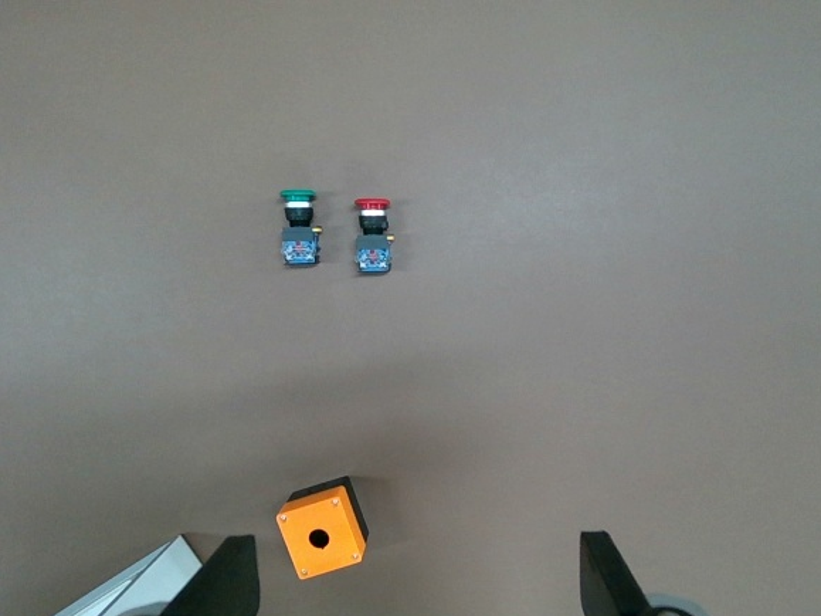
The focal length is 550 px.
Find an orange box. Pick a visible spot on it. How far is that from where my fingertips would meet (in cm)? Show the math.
Where the fingertips would meet: at (419, 542), depth ≈ 16.4 cm
Orange box: at (321, 524), depth ≈ 58.9 cm
Ahead = object depth - fingertip depth = 58.9 - 16.4 = 42.5 cm
Right of the fingertips ≈ -13.4 cm
Down from the fingertips ≈ 13.6 cm
Straight-line distance = √(ahead² + right² + down²) = √(42.5² + (-13.4)² + 13.6²) = 46.6 cm
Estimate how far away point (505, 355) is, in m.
0.630
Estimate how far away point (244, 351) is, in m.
0.624
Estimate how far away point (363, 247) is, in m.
0.584
